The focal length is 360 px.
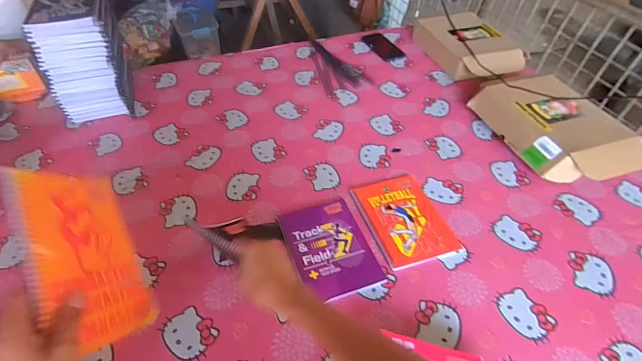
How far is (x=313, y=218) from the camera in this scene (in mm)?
742

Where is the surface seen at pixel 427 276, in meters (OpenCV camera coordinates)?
(0.194, 0.176, 0.678)

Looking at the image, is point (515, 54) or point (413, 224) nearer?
point (413, 224)

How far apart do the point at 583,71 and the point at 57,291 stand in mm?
1334

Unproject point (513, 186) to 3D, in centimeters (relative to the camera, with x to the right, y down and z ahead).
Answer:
(43.4, 1.3, 84.5)

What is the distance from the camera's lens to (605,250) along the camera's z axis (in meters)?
0.746

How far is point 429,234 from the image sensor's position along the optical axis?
0.737 m

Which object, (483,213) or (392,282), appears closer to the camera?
(392,282)

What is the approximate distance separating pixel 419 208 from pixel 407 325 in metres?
0.256

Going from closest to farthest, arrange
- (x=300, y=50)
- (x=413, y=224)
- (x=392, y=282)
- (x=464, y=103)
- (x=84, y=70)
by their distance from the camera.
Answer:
(x=392, y=282) → (x=413, y=224) → (x=84, y=70) → (x=464, y=103) → (x=300, y=50)

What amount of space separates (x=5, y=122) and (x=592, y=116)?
60.60 inches

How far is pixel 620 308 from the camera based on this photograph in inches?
26.27

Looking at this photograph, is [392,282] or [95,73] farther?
[95,73]

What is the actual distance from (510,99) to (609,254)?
0.398 metres

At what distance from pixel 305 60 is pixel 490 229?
76.5 cm

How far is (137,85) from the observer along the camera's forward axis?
1.057 m

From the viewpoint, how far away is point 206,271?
0.659 meters

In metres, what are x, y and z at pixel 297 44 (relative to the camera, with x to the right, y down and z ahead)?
(-0.088, -0.483, 1.256)

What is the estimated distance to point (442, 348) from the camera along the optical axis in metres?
0.570

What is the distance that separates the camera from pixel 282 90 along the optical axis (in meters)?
1.071

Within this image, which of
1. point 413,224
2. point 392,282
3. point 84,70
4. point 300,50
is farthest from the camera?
point 300,50

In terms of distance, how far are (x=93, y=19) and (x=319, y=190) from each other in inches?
25.71

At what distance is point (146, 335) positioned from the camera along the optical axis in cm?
57.6
